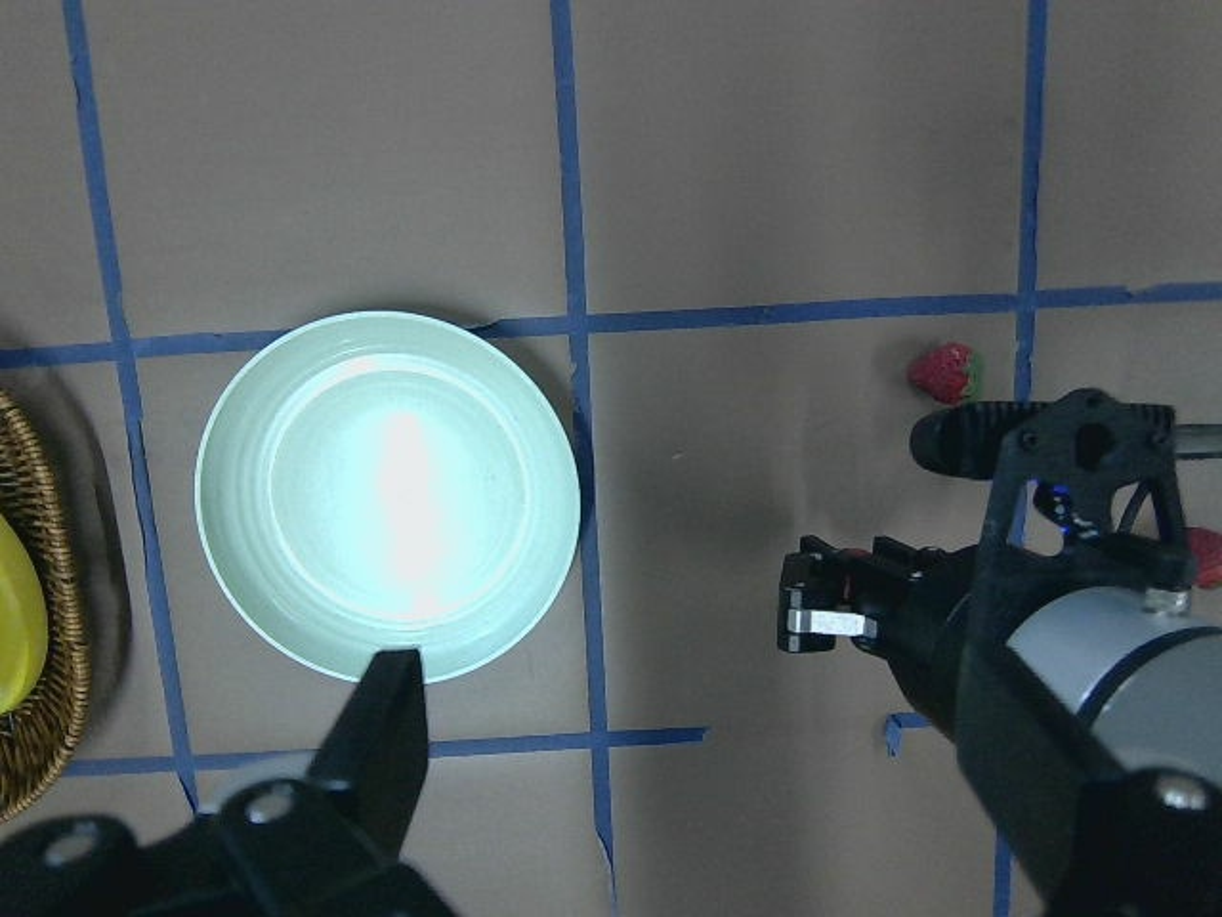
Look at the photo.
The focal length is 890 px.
[request] Which side is the plate at <388, 497> on compared to the basket at <41, 734> in the image, right or left? Format: JSON
[reply] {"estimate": "right"}
[request] Does the strawberry at <948, 371> have to move left or right to be centred horizontally in the picture? Format: JSON
[reply] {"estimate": "left"}
[request] Against the strawberry at <948, 371>, is the basket at <41, 734> down or up in the picture? Format: JSON
[reply] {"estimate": "down"}
[request] If the robot picked up the basket at <41, 734>, which way would it have to carry it in the image to reach the plate at <388, 497>, down or up? Format: JSON
[reply] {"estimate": "up"}
[request] In terms of width, is the strawberry at <948, 371> larger than 0.06 metres? Format: JSON
[reply] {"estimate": false}
